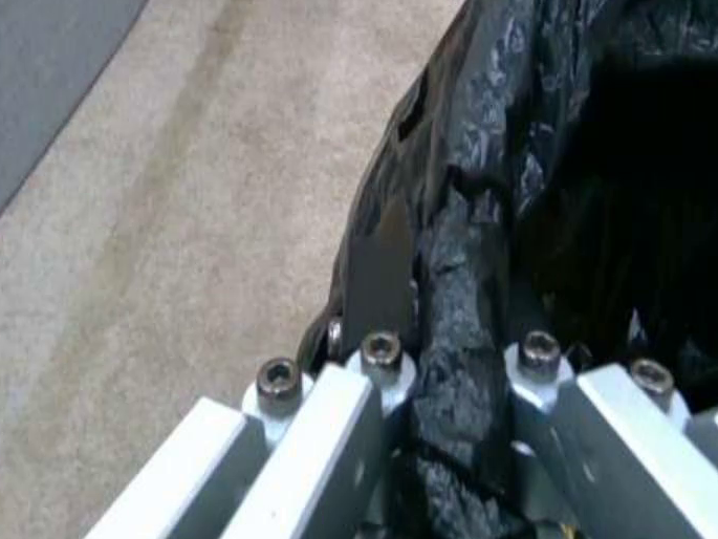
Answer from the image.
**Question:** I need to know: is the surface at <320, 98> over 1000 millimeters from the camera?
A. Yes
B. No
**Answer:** B.

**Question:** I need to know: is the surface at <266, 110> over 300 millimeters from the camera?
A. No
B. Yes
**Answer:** B.

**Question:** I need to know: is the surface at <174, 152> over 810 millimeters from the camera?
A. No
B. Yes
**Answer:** A.

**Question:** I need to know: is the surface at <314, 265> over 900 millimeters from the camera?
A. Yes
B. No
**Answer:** B.

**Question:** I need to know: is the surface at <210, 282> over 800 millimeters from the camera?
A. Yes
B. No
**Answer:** B.

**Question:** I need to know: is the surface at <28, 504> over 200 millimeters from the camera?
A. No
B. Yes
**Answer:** B.

